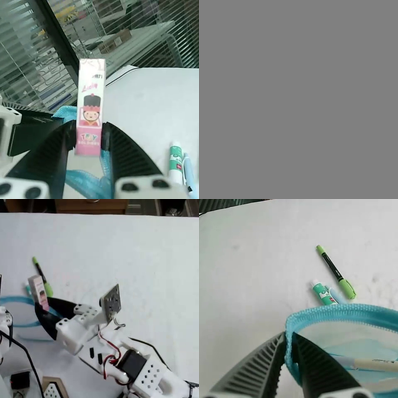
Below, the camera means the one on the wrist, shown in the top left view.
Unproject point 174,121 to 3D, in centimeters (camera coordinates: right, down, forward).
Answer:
(15.1, 4.4, 38.8)

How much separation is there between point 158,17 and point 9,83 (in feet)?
2.649

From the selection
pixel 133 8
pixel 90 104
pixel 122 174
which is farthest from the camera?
pixel 133 8

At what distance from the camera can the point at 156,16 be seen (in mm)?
994

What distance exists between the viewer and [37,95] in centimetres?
78.5

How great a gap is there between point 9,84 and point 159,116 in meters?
0.589

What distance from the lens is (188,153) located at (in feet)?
1.044

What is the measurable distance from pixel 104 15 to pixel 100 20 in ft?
0.088

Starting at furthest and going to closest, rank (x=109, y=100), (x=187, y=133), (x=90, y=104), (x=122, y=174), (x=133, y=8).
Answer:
(x=133, y=8), (x=109, y=100), (x=187, y=133), (x=90, y=104), (x=122, y=174)

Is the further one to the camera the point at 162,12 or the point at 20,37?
the point at 162,12

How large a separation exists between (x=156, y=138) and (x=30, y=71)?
1.917ft

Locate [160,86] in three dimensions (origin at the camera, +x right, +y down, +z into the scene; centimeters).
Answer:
(15.9, -3.3, 49.9)

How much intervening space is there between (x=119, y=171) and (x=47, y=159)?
1.45 inches

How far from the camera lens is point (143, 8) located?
0.947 meters

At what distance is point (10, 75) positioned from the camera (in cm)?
72.8

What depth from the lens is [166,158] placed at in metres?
0.330

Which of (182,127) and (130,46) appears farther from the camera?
(130,46)

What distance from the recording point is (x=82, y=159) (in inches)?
16.78

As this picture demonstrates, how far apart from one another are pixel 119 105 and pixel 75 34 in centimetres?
45.2

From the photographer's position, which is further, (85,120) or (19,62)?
(19,62)

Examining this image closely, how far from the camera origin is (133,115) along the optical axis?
0.460 meters

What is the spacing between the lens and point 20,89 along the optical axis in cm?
74.9

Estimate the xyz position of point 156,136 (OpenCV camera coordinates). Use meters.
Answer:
(0.113, 0.073, 0.377)
